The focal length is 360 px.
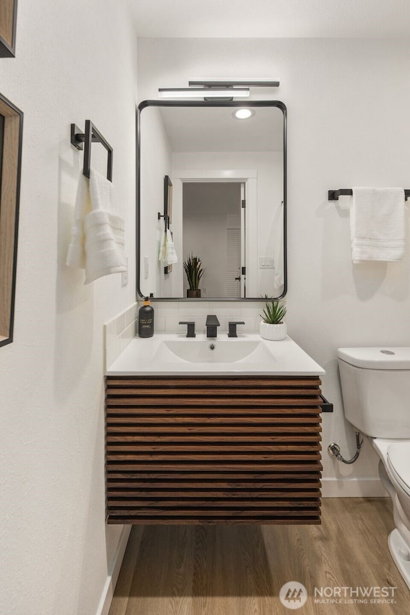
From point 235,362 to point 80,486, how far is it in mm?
832

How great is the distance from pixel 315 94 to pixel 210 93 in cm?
53

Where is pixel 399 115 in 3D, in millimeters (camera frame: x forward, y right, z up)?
(1810, 989, 976)

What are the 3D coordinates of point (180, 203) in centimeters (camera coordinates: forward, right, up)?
(179, -12, 53)

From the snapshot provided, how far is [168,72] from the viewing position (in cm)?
181

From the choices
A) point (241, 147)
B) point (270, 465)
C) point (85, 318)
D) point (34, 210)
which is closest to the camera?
point (34, 210)

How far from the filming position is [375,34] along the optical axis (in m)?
1.77

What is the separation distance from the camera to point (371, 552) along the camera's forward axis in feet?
4.88

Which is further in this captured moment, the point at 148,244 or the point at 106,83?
the point at 148,244

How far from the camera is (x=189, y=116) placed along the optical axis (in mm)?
1805

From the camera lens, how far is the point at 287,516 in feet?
4.02

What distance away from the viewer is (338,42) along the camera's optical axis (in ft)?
5.90

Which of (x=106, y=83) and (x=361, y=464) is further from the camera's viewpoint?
(x=361, y=464)

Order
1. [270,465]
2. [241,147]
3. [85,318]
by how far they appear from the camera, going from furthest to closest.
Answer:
[241,147] > [270,465] > [85,318]

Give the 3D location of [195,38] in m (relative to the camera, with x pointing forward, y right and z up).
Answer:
(1.80, -0.05, 1.36)

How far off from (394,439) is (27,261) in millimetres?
1692

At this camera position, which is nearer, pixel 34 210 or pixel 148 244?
pixel 34 210

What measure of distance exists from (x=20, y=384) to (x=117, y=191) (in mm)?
948

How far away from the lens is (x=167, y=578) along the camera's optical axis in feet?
4.50

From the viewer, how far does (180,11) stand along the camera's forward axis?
161 cm

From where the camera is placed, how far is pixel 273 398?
47.6 inches

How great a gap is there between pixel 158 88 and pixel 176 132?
24 cm

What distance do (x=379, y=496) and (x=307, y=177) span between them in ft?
5.56
